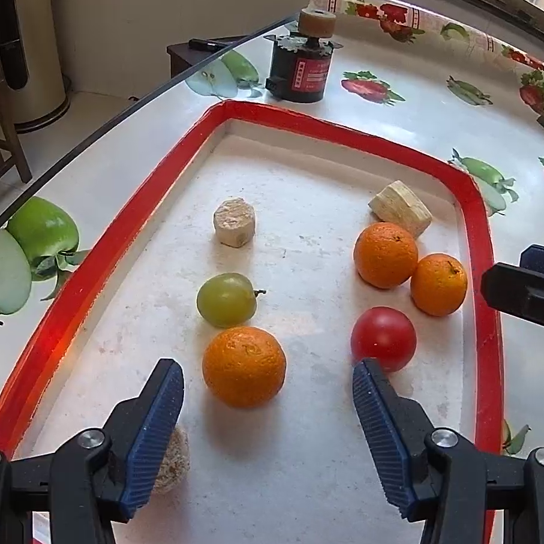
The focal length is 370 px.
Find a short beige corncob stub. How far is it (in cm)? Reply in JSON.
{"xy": [235, 222], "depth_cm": 20.1}
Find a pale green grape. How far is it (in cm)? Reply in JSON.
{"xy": [227, 300], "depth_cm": 16.8}
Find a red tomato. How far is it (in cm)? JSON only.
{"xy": [382, 337], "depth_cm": 15.9}
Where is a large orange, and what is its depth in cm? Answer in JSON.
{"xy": [245, 366], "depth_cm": 14.1}
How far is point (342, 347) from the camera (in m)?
0.182
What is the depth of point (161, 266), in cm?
19.9
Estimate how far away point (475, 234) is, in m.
0.224
